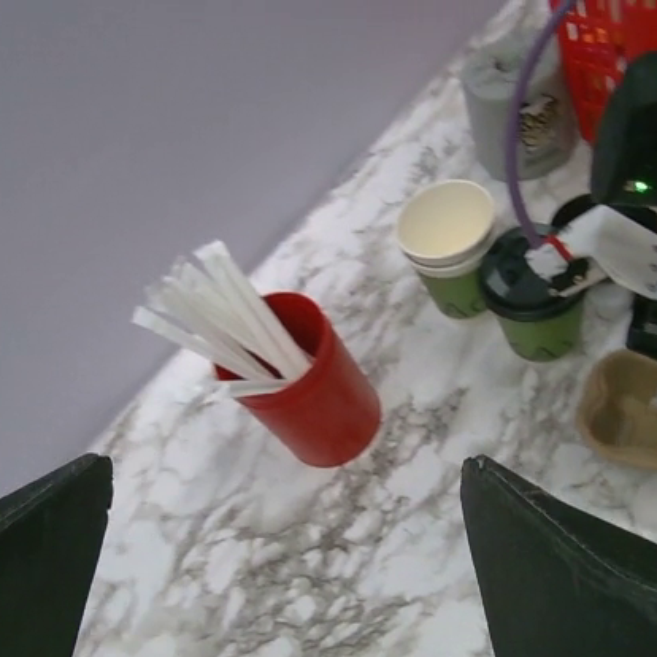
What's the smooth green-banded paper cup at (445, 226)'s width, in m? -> 0.074 m
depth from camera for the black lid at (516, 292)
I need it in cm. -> 49.1 cm
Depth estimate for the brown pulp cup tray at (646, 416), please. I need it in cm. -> 52.1 cm
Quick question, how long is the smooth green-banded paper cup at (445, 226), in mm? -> 115 mm
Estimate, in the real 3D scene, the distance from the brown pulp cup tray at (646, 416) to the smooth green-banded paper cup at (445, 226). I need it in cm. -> 23.6 cm
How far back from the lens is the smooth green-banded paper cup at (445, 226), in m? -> 0.547 m
